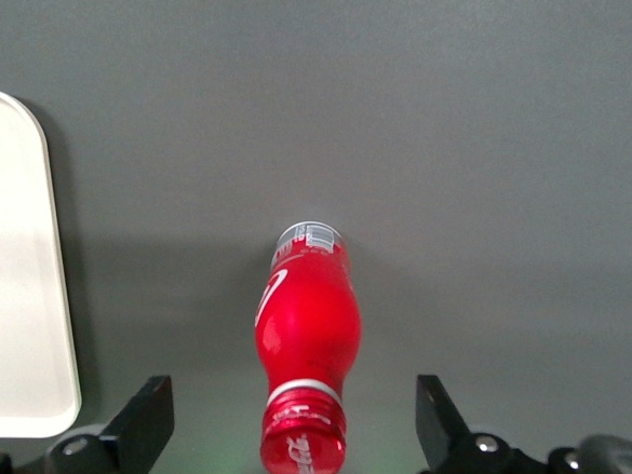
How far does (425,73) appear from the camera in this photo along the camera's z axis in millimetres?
267

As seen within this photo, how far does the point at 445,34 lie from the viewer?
0.26 meters

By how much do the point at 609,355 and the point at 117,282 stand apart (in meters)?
0.39

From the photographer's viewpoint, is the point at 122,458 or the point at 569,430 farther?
the point at 569,430

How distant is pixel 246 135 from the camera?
27.5 cm

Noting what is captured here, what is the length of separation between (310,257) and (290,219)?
0.08 metres

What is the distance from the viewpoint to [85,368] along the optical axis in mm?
321

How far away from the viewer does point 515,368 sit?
33.0cm

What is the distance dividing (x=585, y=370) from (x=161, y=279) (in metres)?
0.34

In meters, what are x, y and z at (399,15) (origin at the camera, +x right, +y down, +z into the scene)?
(0.052, -0.137, 0.257)

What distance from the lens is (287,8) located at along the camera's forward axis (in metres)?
0.26

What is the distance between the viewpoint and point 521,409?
0.34 meters

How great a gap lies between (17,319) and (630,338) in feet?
1.54

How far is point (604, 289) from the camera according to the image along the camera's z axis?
313 millimetres

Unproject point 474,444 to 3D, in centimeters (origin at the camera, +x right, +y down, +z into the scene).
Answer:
(3.6, 4.7, 9.4)

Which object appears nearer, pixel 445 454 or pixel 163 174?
pixel 445 454

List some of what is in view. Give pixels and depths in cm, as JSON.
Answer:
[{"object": "coke bottle", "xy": [305, 348], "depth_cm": 16.0}]

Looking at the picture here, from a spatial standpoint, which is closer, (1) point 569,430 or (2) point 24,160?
(2) point 24,160
